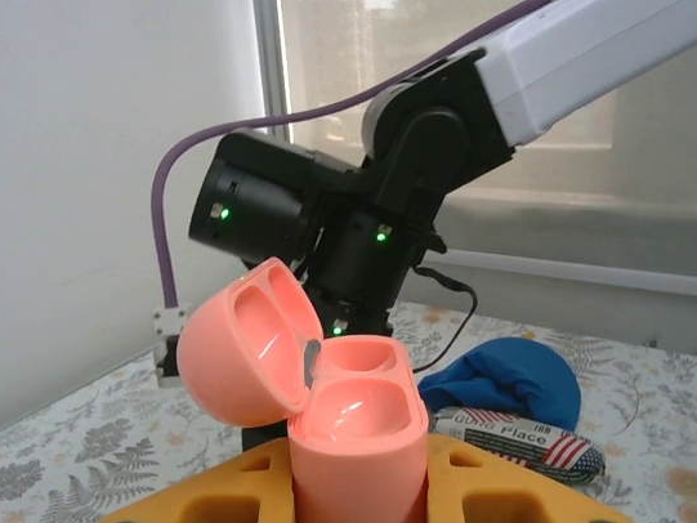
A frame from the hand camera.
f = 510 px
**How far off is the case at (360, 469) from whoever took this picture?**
approx. 6.8cm

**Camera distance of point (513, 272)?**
approx. 86.4cm

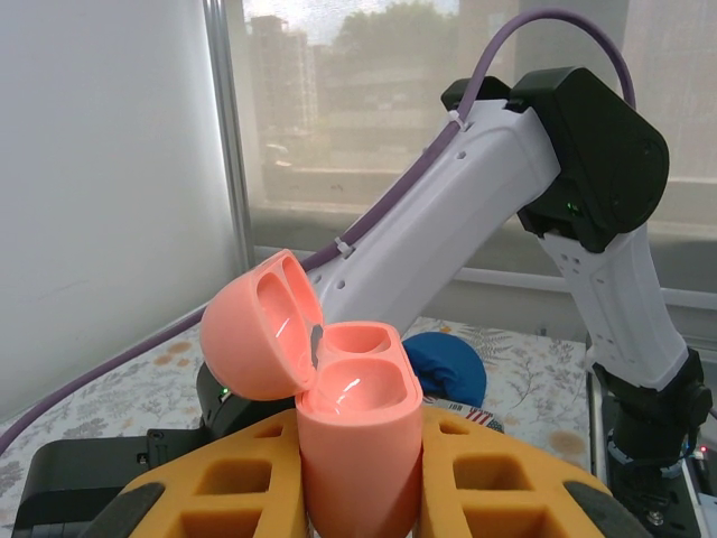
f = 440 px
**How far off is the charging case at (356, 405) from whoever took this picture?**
approx. 7.3cm

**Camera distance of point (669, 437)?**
approx. 42.8cm

